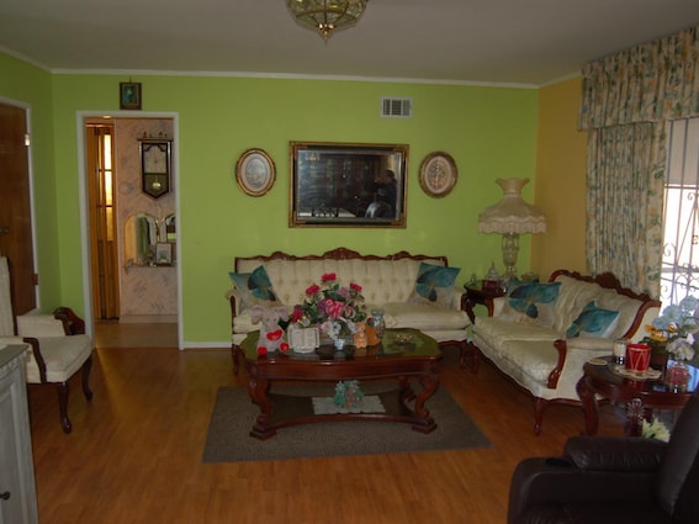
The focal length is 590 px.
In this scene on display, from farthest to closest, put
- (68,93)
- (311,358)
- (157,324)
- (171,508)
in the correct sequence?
1. (157,324)
2. (68,93)
3. (311,358)
4. (171,508)

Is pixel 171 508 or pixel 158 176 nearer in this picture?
pixel 171 508

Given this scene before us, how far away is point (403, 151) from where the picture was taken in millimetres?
5839

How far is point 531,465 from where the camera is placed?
7.86 ft

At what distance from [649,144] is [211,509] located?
3731 mm

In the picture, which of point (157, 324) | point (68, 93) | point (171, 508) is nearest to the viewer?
point (171, 508)

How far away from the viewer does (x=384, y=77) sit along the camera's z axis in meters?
5.66

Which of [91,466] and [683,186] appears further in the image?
[683,186]

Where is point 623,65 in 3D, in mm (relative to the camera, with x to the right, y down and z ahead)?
(2052, -1470, 4430)

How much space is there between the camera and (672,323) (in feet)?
10.9

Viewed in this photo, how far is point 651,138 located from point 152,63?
4061 millimetres

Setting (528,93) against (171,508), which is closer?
(171,508)

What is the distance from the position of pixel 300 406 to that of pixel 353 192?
235 cm

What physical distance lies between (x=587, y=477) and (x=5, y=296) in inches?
155

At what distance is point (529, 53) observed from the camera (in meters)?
4.55

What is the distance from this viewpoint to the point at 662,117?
402cm

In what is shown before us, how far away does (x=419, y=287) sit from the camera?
18.5 ft

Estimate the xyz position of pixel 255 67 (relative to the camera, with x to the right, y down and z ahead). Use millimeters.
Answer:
(-834, -1735, 5293)

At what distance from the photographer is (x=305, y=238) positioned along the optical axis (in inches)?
231

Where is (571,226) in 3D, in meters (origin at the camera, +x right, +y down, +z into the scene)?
(2.03, -0.33, 5.40)

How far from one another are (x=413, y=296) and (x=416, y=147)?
1.48 meters

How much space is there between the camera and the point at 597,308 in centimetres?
421

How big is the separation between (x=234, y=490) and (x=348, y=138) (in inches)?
141
